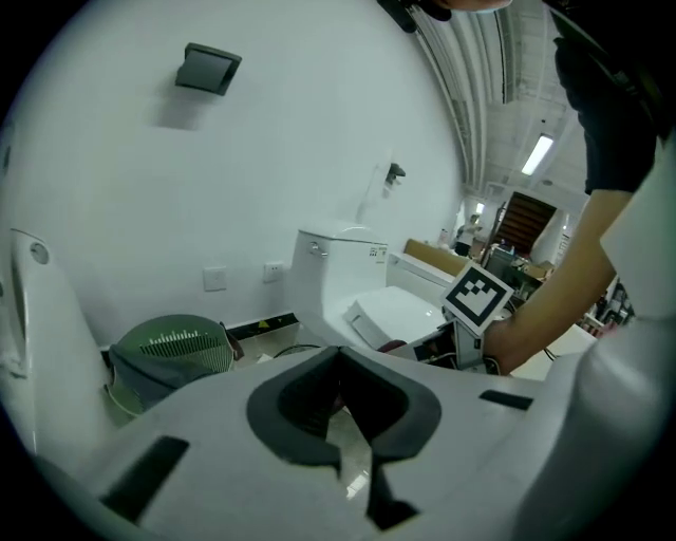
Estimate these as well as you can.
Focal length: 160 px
Based on this photo, what's the distance between the point at 390,310 and the point at 263,337?
[1] 39.0 cm [2] 68.2 cm [3] 22.3 cm
Answer: [2] 68.2 cm
what's the real distance the point at 400,147 to the point at 329,211
[1] 206.3 cm [2] 83.1 cm [3] 325.1 cm [4] 131.0 cm
Answer: [2] 83.1 cm
How far does the point at 346,124 lie from the point of view of this shot?
[1] 38.7 cm [2] 63.3 cm [3] 103.6 cm [4] 23.7 cm
Answer: [2] 63.3 cm
The point at 362,328 and the point at 329,211: which of them is farther from the lens?
[1] the point at 329,211 [2] the point at 362,328
Answer: [1] the point at 329,211
Is the point at 263,337 nearer than 60 cm to the camera or not?
[1] No [2] Yes
Answer: [1] No
Quick one: depth of the point at 400,147?
[1] 144.3 cm [2] 98.4 cm
Answer: [2] 98.4 cm
If I'm looking through this camera, how far away is the point at 261,354?
[1] 136.8 cm [2] 67.0 cm [3] 32.9 cm [4] 16.1 cm
Answer: [2] 67.0 cm
Please tell me the depth of the point at 390,310 as seen from the camera.
[1] 44.4 cm [2] 95.6 cm
Answer: [1] 44.4 cm
